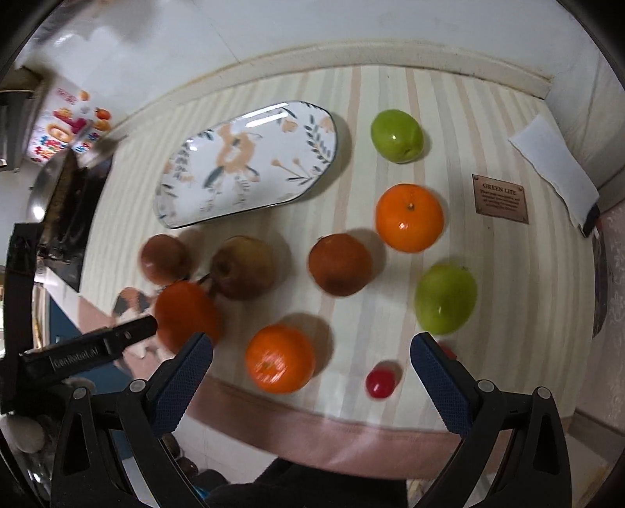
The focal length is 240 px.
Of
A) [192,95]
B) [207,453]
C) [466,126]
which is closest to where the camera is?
[466,126]

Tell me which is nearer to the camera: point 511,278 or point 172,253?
point 511,278

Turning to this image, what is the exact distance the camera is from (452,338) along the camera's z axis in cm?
19.4

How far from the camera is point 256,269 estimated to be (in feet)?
0.705

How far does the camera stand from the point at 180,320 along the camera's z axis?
0.686 feet

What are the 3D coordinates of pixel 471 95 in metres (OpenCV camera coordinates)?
(0.233, -0.247, 0.226)

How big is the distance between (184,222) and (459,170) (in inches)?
13.47

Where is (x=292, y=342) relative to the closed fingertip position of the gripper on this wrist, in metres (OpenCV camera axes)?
(-0.017, 0.029, 0.067)

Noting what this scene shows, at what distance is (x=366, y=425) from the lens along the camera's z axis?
0.198m

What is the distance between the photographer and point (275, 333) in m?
0.203

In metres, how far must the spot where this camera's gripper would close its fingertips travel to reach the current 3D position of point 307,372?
0.084

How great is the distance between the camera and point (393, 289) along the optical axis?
21.9cm

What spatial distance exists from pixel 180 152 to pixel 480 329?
461mm

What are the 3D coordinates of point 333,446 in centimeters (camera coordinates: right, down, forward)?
(2.3, 19.1, 20.1)

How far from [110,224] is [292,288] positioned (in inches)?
18.30

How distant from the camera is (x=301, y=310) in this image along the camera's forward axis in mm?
240

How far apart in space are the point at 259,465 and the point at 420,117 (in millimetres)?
1353

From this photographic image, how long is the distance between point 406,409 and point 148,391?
220 millimetres

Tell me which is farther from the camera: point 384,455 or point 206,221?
point 206,221

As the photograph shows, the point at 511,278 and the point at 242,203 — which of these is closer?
the point at 511,278

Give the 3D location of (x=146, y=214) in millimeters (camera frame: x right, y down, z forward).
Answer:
(-291, -90, 348)

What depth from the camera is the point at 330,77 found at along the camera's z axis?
29.3 cm

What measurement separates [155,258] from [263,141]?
20.3cm

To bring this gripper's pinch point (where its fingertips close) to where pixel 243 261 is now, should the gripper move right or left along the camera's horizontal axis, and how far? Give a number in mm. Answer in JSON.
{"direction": "left", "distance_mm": 62}

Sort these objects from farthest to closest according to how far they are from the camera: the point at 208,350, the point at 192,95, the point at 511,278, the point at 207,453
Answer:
the point at 207,453
the point at 192,95
the point at 511,278
the point at 208,350

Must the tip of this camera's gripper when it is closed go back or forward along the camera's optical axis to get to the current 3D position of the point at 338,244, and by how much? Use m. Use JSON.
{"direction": "forward", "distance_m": 0.067}

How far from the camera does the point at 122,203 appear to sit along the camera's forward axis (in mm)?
390
